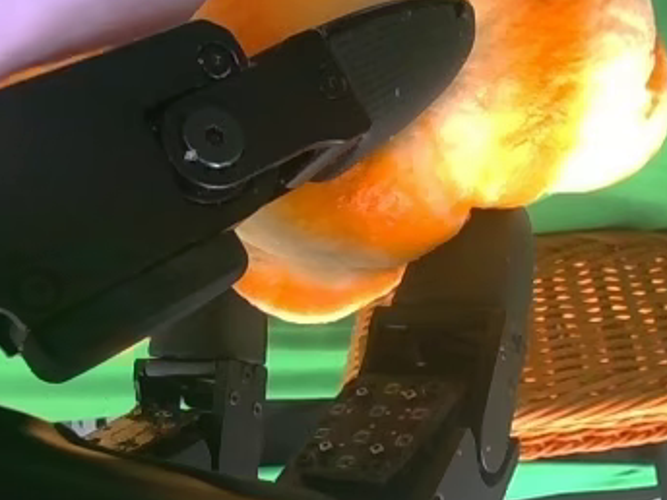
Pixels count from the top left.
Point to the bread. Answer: (538, 84)
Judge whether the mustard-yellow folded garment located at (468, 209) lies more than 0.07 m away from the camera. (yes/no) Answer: I don't see a mustard-yellow folded garment.
